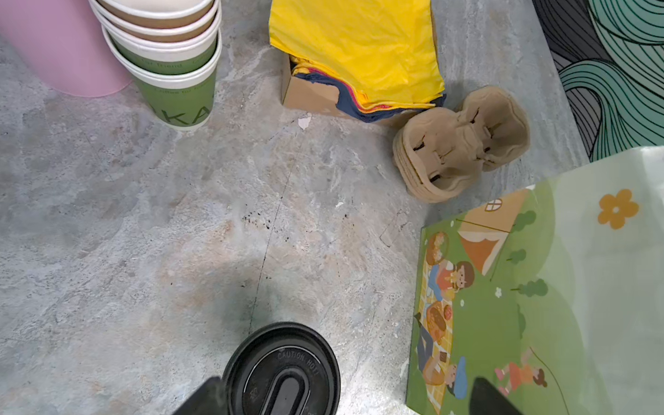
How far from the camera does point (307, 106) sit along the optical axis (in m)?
0.411

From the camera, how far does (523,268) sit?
0.245 metres

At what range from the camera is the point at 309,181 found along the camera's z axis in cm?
40.1

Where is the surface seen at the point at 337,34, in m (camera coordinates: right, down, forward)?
(0.007, -0.215, 0.415)

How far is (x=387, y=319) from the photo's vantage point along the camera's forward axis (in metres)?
0.386

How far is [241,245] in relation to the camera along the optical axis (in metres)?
0.358

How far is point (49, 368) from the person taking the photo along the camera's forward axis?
285 mm

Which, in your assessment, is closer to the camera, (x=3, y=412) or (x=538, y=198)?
(x=538, y=198)

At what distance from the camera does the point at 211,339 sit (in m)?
0.326

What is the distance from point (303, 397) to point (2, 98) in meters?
0.395

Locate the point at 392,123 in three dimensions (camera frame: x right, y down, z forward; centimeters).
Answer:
(8.8, -11.4, 44.7)

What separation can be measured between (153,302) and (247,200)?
0.441 ft

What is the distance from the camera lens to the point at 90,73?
0.319m

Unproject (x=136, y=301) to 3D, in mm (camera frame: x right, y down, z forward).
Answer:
(-191, 86, 316)

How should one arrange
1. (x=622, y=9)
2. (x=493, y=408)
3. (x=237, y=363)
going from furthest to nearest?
(x=622, y=9)
(x=237, y=363)
(x=493, y=408)

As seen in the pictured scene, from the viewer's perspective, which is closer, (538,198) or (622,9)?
(538,198)

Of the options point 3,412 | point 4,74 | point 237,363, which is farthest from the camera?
point 4,74

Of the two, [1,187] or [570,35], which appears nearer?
[1,187]

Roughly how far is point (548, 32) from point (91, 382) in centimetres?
97.9

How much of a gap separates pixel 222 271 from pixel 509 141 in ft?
1.451

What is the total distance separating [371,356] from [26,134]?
42.4 cm

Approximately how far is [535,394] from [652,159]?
16.2cm

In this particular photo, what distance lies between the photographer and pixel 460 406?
28.6cm
